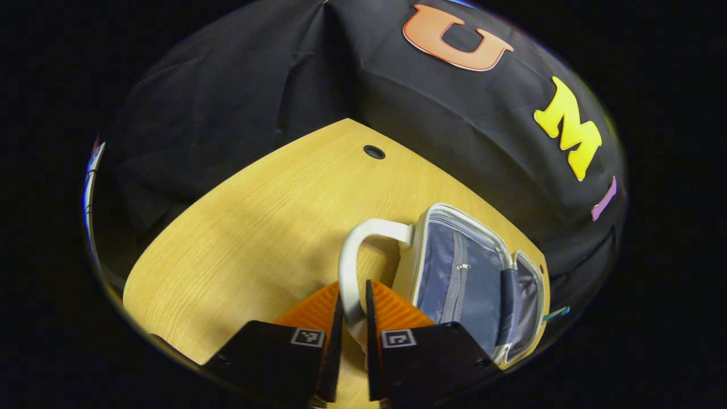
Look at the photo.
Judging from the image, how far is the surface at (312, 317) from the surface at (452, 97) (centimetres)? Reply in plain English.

My estimate is 51.1 centimetres.

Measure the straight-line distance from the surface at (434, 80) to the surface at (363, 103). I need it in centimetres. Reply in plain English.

Just about 20.3 centimetres.

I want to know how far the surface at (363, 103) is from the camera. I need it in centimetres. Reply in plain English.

Roughly 41.2 centimetres from the viewpoint.

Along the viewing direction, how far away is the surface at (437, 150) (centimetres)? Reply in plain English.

It's 44.3 centimetres away.

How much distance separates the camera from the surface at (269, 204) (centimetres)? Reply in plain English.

Roughly 19.0 centimetres.

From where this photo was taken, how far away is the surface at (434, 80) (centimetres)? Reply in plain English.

Roughly 30.7 centimetres from the viewpoint.

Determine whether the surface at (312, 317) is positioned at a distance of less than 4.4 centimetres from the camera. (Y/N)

N

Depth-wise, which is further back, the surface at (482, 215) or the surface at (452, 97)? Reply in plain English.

It would be the surface at (482, 215).

